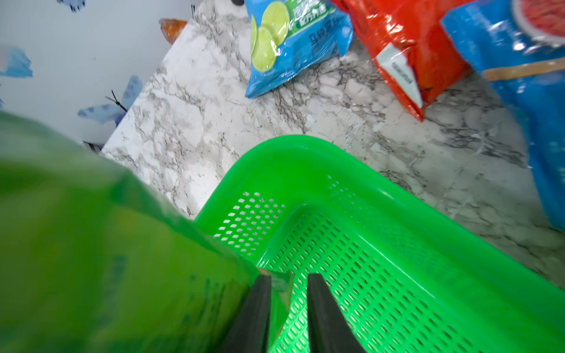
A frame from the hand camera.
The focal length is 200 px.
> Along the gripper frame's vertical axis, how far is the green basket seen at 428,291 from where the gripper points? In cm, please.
Down 7.5 cm.
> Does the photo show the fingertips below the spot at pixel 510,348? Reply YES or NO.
NO.
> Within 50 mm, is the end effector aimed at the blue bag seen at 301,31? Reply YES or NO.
NO.
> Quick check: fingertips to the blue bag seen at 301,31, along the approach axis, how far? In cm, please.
19.4 cm.
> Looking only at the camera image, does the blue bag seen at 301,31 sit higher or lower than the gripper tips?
Higher.
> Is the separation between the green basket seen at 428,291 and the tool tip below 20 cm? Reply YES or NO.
YES.
